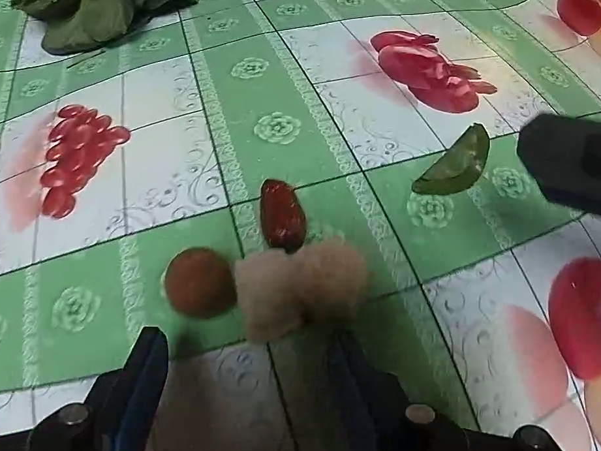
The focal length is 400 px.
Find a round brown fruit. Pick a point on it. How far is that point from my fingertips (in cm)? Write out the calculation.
Where the fingertips would meet: pixel (246, 337), depth ≈ 13.1 cm
Round brown fruit: pixel (199, 281), depth ≈ 13.0 cm
Ahead = object depth − fingertip depth = 13.0 − 13.1 = -0.1 cm
Right of the fingertips ≈ -1.5 cm
Down from the fingertips ≈ -1.9 cm
Straight-line distance = √(ahead² + right² + down²) = √((-0.1)² + (-1.5)² + (-1.9)²) = 2.4 cm
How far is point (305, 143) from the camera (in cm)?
18.6
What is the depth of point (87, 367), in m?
0.138
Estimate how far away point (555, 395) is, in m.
0.107
